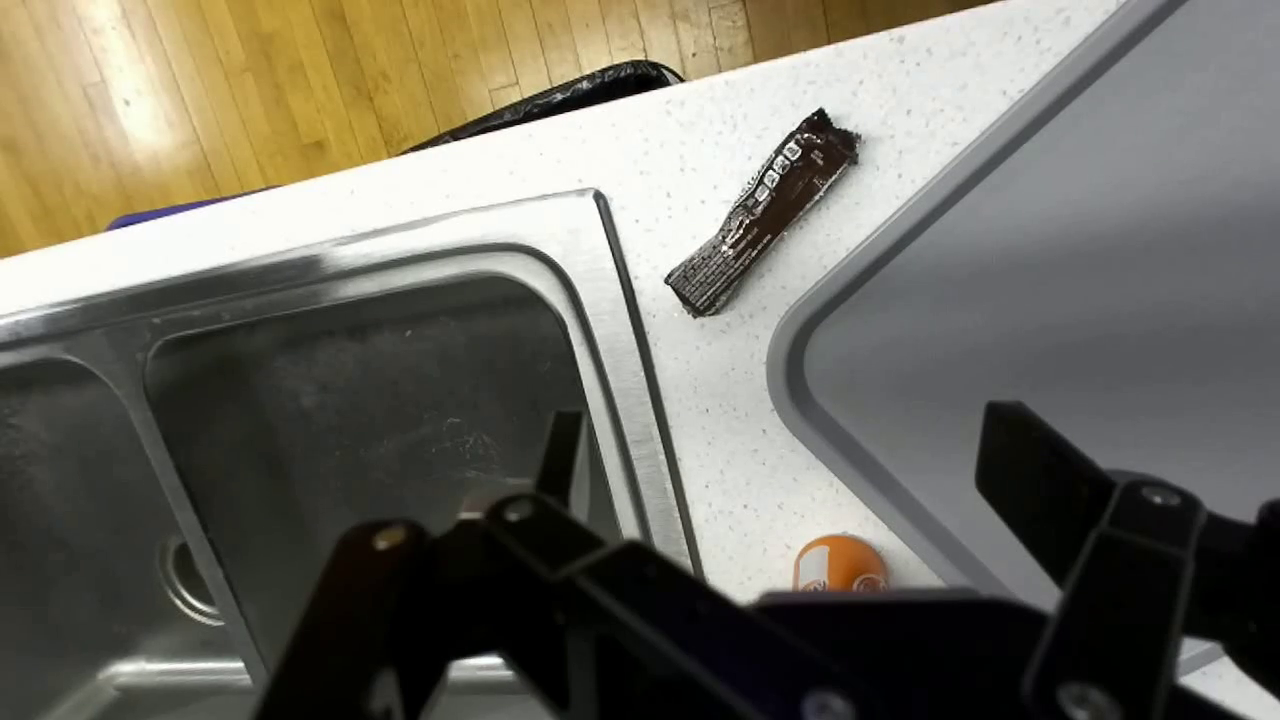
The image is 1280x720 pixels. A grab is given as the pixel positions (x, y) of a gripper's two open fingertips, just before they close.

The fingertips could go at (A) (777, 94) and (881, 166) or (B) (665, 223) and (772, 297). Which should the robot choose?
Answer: B

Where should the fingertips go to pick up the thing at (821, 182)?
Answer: [[721, 185], [793, 250]]

